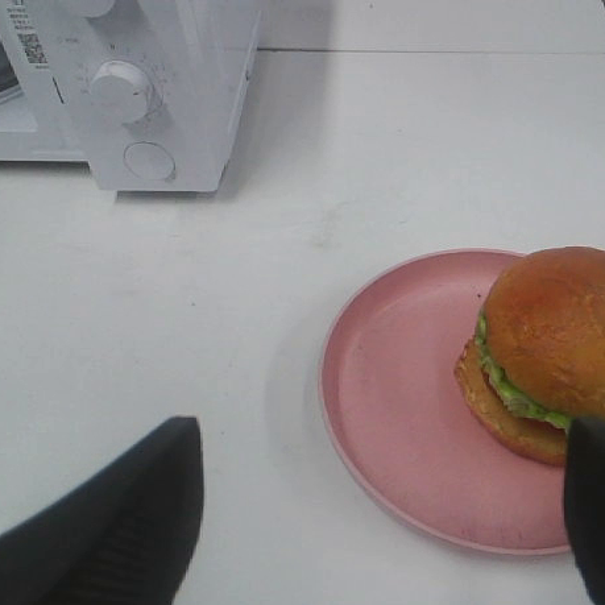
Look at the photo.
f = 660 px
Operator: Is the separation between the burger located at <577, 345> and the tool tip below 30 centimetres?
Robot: Yes
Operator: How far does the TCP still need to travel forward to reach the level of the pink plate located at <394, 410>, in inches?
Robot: 9.6 inches
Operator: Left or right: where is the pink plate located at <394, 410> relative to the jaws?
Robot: Right
